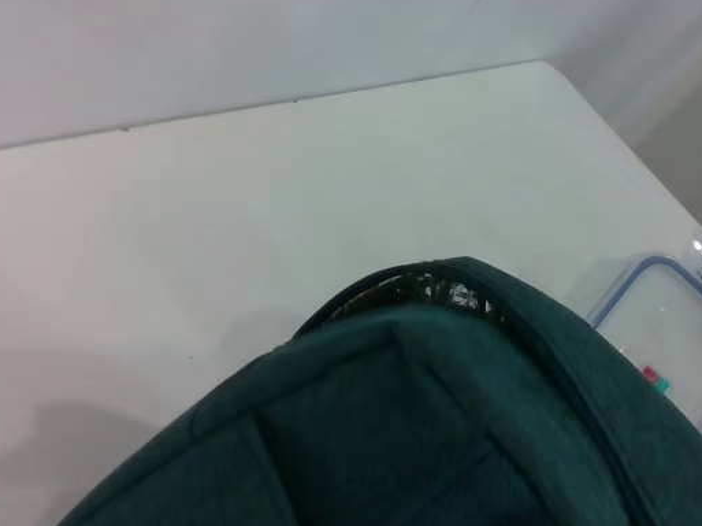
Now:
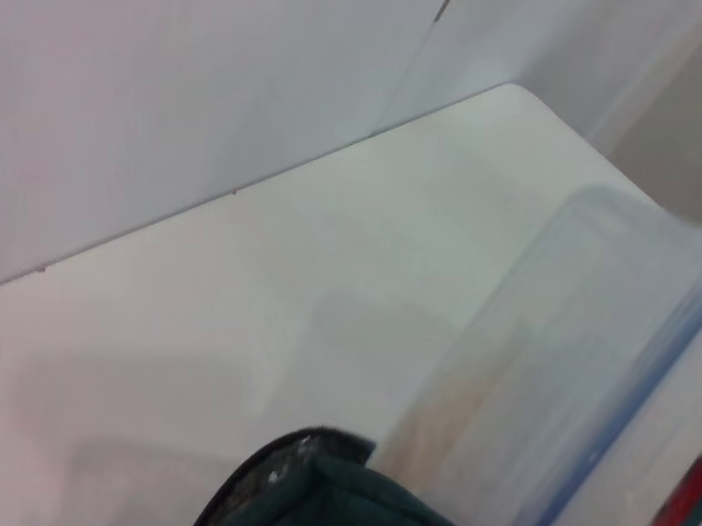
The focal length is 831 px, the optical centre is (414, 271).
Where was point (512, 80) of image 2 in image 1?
[545, 58]
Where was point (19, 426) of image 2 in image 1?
[102, 255]
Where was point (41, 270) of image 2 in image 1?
[125, 130]
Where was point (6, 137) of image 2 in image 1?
out of view
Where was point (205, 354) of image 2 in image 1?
[264, 230]
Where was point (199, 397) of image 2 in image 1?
[257, 265]
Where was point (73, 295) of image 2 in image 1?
[151, 157]
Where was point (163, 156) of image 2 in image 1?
[249, 42]
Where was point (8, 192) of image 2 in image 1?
[123, 37]
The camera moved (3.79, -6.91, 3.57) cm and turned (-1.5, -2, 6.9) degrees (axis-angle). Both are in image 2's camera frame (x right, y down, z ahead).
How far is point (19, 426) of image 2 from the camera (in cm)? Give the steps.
In image 1: (102, 255)
Lens distortion: small
Corrected for the turn = (102, 255) rotated by (1.5, 2, -6.9) degrees = (134, 269)
Shift in y = 269 - 426 = -157 px
Pixels from centre = 269 - 271 = -2 px
Depth = (focal length * move down - pixels from centre * move ahead) / shift = (831 * (-6.91) - (-2) * 3.57) / (-157) = (-5742.21 - (-7.14)) / (-157) = -5735.07 / (-157) = 36.5 cm
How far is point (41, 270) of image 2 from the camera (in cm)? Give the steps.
In image 1: (125, 130)
Lens distortion: small
Corrected for the turn = (125, 130) rotated by (1.5, 2, -6.9) degrees = (140, 143)
Shift in y = 143 - 270 = -127 px
Pixels from centre = 143 - 271 = -128 px
Depth = (focal length * move down - pixels from centre * move ahead) / shift = (831 * (-6.91) - (-128) * 3.57) / (-127) = (-5742.21 - (-456.96)) / (-127) = -5285.25 / (-127) = 41.6 cm
